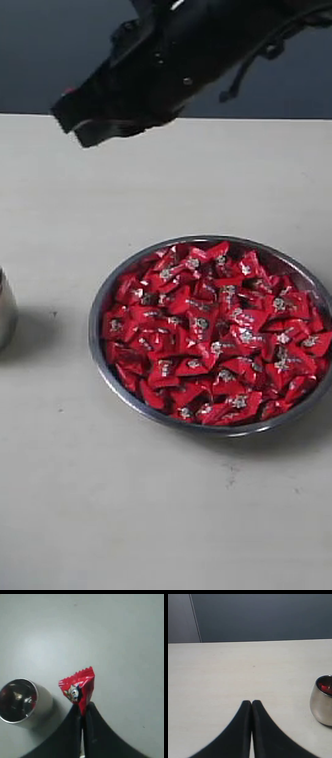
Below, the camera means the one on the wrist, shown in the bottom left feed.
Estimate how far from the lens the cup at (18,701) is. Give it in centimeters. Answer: 28.3 centimeters.
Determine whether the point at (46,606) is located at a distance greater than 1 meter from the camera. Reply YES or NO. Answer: NO.
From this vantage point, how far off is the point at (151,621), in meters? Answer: 0.338 meters.
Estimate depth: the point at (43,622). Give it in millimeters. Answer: 391 millimeters.
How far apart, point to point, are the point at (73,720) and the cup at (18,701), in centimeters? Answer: 21.9 centimeters.
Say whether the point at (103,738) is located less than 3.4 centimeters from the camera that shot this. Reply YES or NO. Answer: NO.
